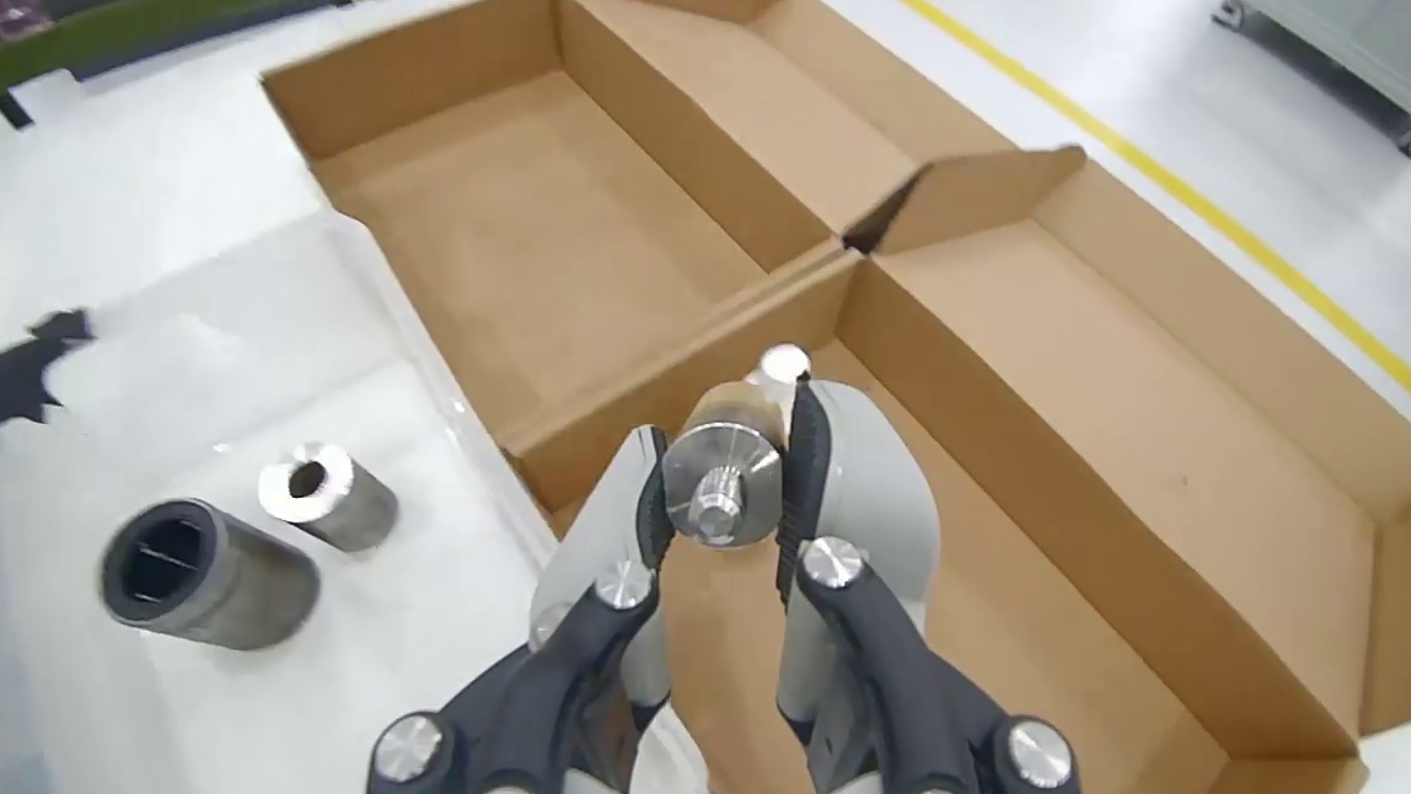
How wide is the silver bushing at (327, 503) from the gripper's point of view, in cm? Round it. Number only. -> 4
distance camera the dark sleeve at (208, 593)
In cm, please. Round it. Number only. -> 22
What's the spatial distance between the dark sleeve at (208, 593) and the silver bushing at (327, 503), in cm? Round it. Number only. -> 5
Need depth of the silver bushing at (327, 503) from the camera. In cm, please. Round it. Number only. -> 25
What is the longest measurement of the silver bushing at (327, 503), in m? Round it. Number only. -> 0.06
